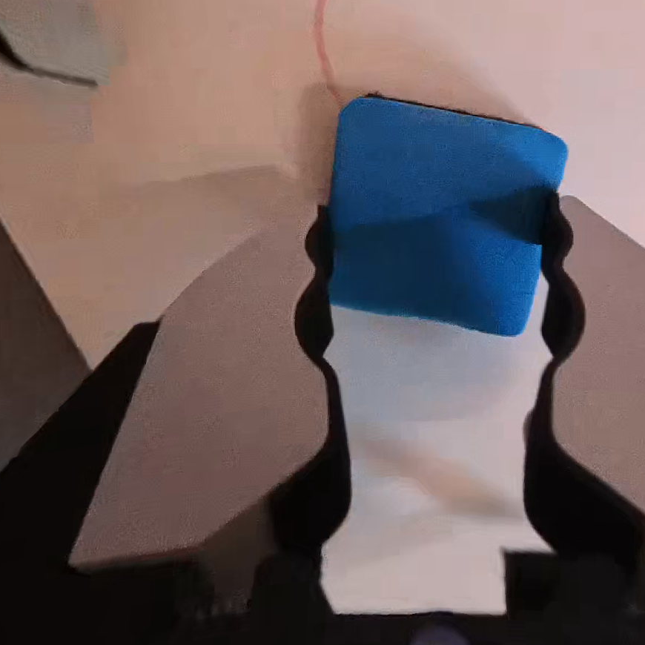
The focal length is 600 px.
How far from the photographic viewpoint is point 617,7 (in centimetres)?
12.1

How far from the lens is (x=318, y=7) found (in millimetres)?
136

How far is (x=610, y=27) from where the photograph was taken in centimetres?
12.3

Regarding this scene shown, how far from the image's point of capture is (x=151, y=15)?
145mm

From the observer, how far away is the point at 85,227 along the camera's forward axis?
17.2 cm

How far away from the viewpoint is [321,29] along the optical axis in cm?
13.8

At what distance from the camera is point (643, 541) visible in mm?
61

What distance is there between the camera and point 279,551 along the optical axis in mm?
75

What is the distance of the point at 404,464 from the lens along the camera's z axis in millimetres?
185
